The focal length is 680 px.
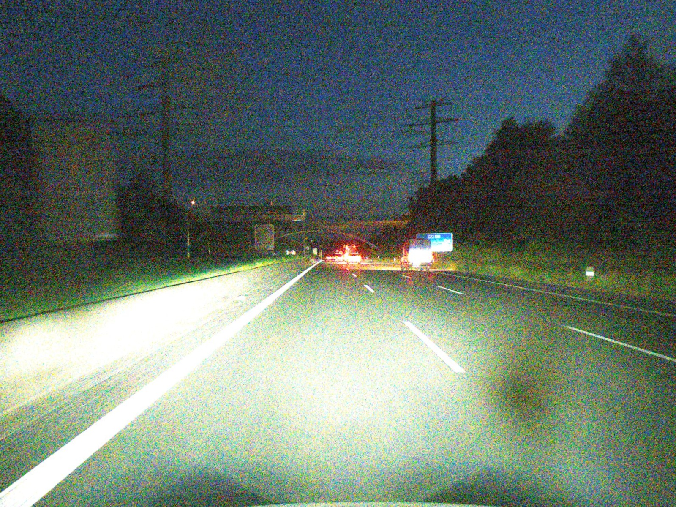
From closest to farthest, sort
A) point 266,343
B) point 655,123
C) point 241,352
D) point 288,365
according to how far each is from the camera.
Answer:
point 288,365, point 241,352, point 266,343, point 655,123

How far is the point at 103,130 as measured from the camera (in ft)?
41.5

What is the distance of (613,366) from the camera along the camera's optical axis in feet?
30.6

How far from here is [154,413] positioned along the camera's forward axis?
6.48m

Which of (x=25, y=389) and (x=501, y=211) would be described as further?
(x=501, y=211)

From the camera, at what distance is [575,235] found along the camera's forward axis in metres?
46.1

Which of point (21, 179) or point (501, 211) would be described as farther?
point (501, 211)

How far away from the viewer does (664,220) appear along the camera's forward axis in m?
35.4

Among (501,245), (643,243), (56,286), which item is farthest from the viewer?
(501,245)

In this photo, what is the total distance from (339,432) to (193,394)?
86.0 inches

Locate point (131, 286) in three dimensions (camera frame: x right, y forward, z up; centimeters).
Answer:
(-338, 1118, -52)

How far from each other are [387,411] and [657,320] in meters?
11.7

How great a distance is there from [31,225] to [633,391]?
56876 millimetres

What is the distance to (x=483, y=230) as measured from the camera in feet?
251

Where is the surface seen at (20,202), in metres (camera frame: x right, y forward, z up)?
(-24.68, 53.19, 3.76)

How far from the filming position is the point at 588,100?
54.5 metres

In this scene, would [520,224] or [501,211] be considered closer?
[520,224]

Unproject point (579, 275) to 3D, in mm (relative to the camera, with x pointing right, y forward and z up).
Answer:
(12125, 34148, -1071)

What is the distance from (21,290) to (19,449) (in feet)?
9.25

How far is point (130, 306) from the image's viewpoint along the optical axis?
1080 centimetres

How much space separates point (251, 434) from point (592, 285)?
28559 mm

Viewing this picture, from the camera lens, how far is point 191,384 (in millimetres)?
7942

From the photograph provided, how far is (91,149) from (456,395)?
336 inches
